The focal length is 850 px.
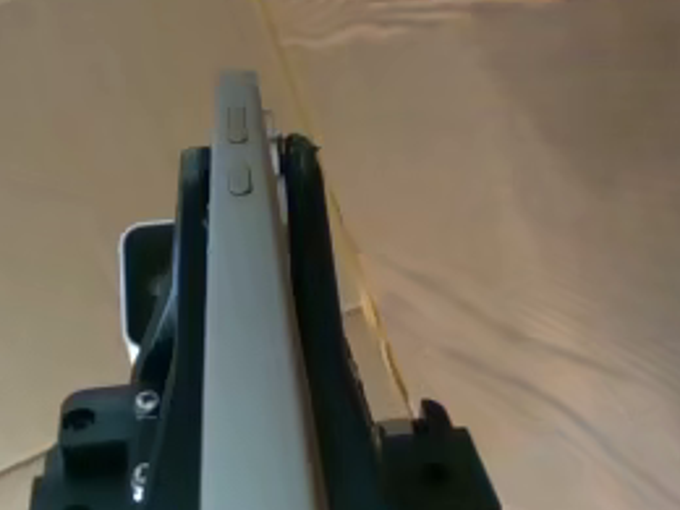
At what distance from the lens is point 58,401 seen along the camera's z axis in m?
0.777

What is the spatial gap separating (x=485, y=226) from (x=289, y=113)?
31.5 cm

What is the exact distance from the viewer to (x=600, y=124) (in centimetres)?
36.9

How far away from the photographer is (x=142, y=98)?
29.77 inches

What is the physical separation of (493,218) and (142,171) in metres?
0.378

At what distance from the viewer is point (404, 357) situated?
2.721 ft

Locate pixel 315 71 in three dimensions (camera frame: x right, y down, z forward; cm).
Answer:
(-2.3, -14.9, 70.7)

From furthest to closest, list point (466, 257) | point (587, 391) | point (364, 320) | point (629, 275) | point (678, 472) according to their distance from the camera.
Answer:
point (364, 320), point (466, 257), point (587, 391), point (678, 472), point (629, 275)

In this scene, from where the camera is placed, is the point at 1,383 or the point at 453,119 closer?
the point at 453,119

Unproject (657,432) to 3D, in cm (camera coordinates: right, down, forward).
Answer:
(15.4, 8.7, 42.6)

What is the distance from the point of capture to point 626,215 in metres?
0.377

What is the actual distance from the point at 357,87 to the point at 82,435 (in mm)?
483

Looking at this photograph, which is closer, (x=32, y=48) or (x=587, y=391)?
(x=587, y=391)

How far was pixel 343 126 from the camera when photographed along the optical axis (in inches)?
27.42

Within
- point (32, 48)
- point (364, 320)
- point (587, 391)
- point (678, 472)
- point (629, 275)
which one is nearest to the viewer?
point (629, 275)

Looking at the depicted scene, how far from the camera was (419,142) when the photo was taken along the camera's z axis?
0.563m

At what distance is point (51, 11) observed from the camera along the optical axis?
28.49 inches

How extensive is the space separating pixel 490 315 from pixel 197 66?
36.4 cm

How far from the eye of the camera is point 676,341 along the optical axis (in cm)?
37.9

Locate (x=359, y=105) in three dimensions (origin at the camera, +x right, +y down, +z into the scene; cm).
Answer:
(1.2, -11.0, 64.3)

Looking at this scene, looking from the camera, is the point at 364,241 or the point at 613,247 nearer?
the point at 613,247

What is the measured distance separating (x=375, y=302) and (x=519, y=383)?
0.289m

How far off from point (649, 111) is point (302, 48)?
0.429m
